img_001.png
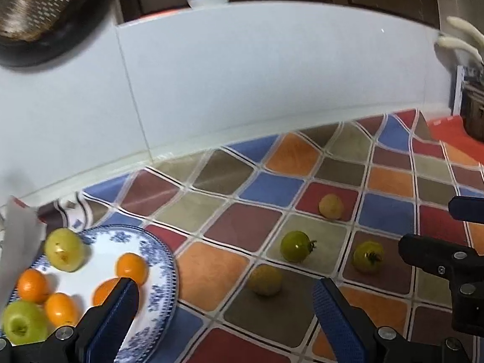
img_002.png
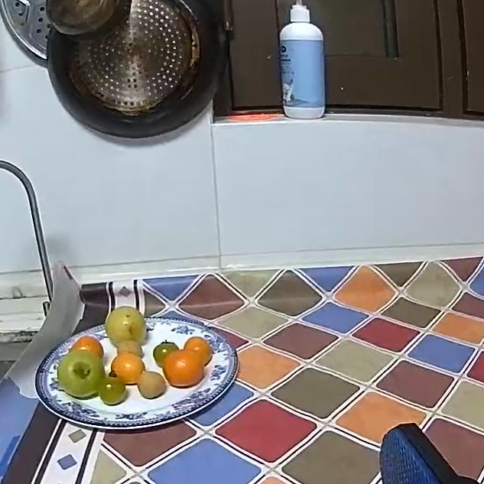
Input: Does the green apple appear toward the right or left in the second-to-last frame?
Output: Left
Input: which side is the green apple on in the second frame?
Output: Left
